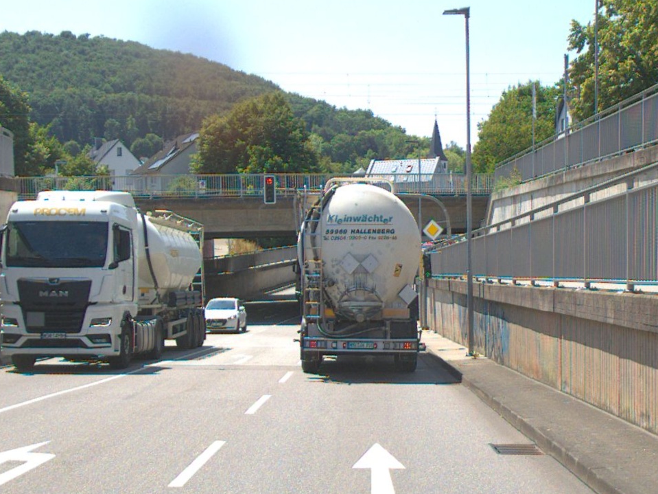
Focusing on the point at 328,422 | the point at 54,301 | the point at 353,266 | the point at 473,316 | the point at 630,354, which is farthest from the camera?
the point at 473,316

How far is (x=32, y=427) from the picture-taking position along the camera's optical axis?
44.4 feet

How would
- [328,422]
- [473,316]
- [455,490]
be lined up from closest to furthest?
[455,490], [328,422], [473,316]

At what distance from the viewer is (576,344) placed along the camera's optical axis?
50.9 feet

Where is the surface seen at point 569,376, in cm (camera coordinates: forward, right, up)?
(1615, 356, -181)

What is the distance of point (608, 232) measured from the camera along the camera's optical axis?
1381 centimetres

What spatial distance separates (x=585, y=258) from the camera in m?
15.3

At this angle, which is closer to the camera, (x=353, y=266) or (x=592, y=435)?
(x=592, y=435)

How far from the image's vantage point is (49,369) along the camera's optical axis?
81.0 ft

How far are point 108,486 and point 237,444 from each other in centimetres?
281

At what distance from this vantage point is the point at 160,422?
45.7 feet

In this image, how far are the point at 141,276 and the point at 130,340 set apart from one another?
1745 millimetres

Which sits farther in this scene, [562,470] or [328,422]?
[328,422]

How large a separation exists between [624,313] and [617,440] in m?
1.81

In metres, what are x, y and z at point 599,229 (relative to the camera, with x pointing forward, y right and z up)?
(14.29, 3.52, 0.22)

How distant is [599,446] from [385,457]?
212cm

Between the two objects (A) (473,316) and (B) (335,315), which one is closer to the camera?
(B) (335,315)

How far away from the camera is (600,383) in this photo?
14.0 metres

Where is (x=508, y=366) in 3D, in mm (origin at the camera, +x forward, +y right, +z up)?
(22838, 3750, -2369)

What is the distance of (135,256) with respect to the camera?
26.2m

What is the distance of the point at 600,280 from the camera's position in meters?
14.4

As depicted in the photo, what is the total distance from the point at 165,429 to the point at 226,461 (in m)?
2.82

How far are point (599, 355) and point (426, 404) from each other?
343cm
